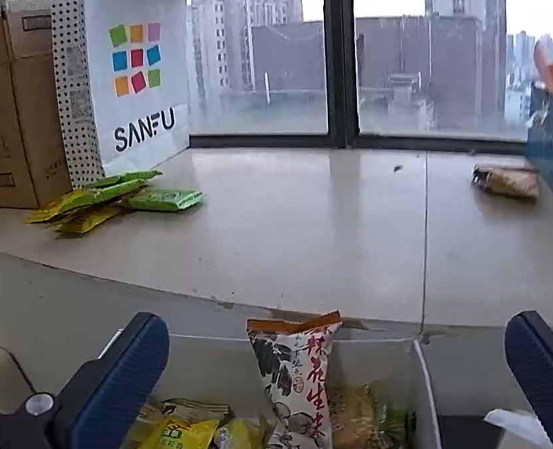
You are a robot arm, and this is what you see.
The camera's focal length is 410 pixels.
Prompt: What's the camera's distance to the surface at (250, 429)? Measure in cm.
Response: Around 31.7 cm.

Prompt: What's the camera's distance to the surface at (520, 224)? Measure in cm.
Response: Around 46.2 cm.

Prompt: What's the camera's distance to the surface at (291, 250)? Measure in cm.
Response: Around 47.5 cm.

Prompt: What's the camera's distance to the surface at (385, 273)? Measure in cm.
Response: Around 40.9 cm.

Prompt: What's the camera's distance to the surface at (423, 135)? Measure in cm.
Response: Around 80.5 cm.

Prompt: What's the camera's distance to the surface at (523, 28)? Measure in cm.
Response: Around 63.9 cm.

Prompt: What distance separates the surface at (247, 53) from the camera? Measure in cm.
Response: It's 87.1 cm away.

